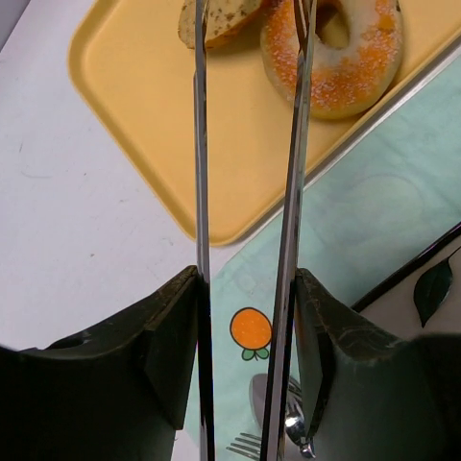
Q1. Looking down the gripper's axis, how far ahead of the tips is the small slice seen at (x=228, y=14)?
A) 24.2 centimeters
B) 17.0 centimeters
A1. B

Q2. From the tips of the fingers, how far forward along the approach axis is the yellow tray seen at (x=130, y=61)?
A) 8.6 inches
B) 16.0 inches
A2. A

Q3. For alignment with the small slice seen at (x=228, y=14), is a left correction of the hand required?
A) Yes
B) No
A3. A

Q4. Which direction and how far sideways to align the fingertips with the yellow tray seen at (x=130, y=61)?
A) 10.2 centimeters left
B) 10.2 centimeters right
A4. A

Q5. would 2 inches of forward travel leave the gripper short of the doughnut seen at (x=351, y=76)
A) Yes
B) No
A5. A

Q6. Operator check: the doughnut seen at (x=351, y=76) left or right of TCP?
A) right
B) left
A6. A

